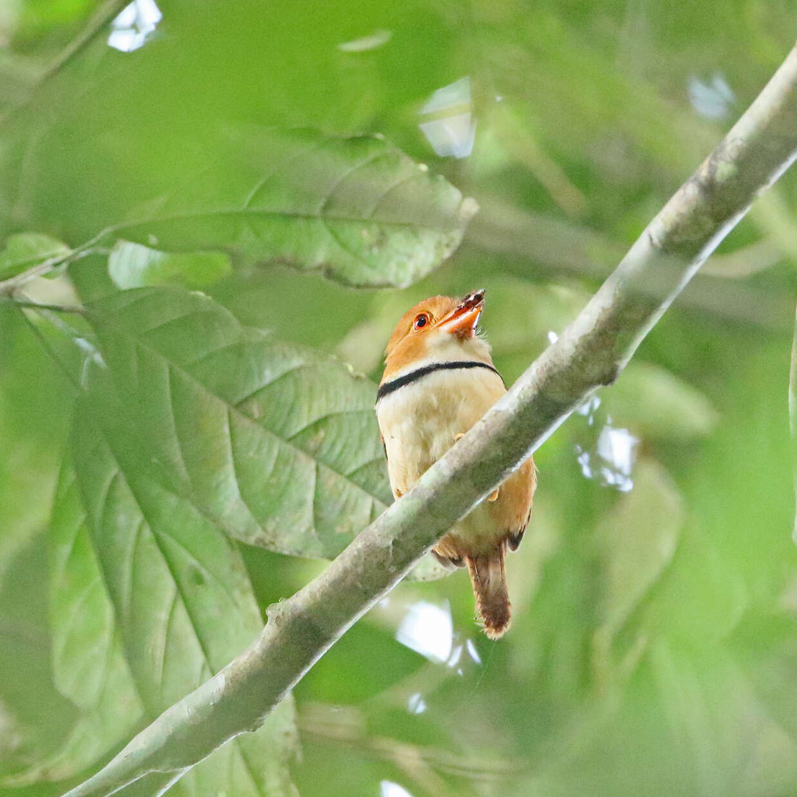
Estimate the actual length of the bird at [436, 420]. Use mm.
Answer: 194mm
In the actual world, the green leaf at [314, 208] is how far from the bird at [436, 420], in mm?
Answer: 159mm
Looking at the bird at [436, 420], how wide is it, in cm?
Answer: 8.0cm
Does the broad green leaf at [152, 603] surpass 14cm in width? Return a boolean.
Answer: False
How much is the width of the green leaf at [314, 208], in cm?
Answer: 6.6cm
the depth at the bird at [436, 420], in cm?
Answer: 104.2cm
